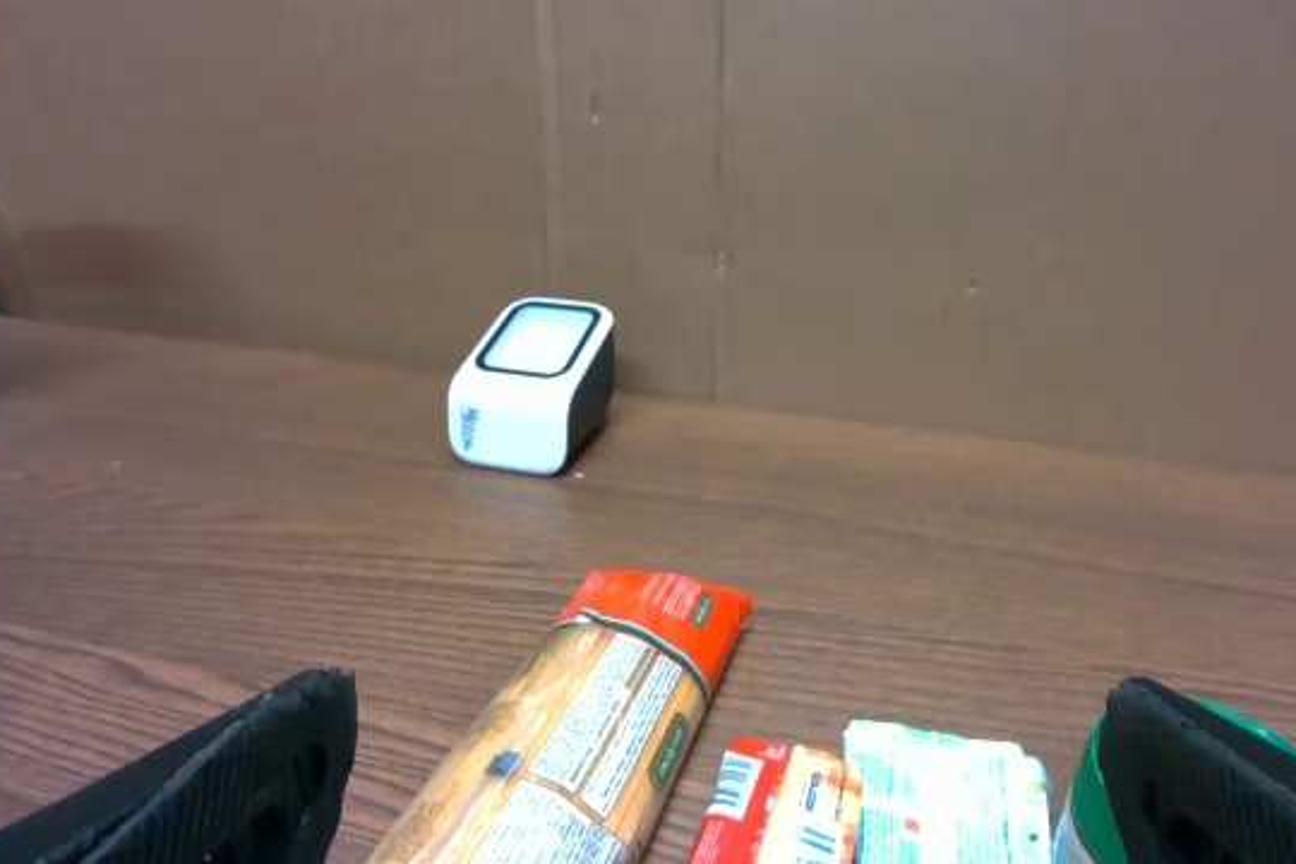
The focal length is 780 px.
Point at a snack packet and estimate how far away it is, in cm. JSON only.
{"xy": [543, 793], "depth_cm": 25.8}
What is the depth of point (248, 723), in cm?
7.7
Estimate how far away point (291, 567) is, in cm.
42.8
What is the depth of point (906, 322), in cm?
58.9
